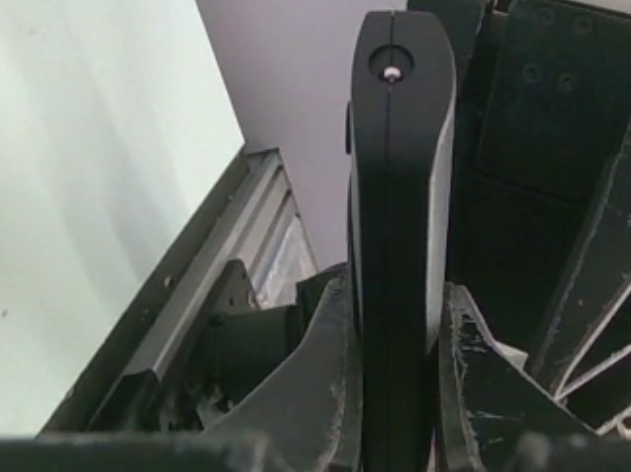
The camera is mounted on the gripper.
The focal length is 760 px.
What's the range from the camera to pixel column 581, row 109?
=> 192 mm
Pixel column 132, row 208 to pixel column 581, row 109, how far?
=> 364 mm
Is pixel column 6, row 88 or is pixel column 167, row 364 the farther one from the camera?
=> pixel column 167, row 364
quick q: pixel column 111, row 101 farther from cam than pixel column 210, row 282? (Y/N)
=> N
